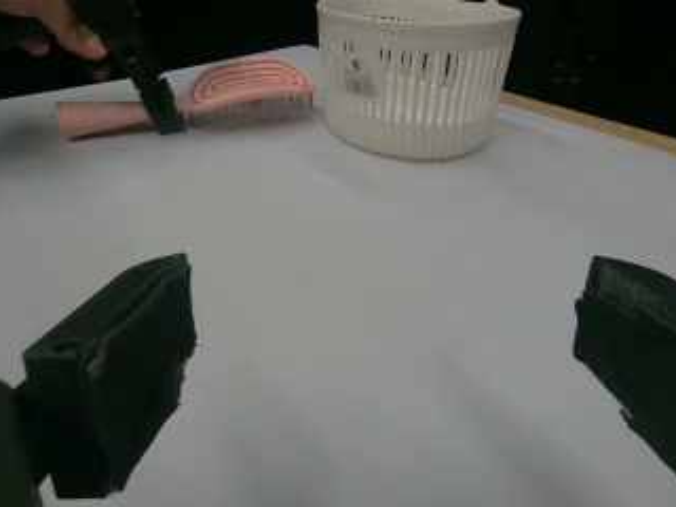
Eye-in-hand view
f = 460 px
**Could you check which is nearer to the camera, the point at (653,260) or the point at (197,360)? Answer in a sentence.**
Comparing how far the point at (653,260) and the point at (197,360) are from the camera, the nearer is the point at (197,360).

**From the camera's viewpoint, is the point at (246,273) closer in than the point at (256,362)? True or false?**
False.

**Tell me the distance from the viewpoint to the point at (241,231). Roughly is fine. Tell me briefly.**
The point at (241,231) sits 285 millimetres from the camera.

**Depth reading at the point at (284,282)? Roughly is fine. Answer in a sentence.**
Relative to the camera, the point at (284,282) sits at a depth of 246 millimetres.

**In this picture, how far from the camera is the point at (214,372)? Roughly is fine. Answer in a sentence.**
From the lens, the point at (214,372) is about 198 millimetres away.

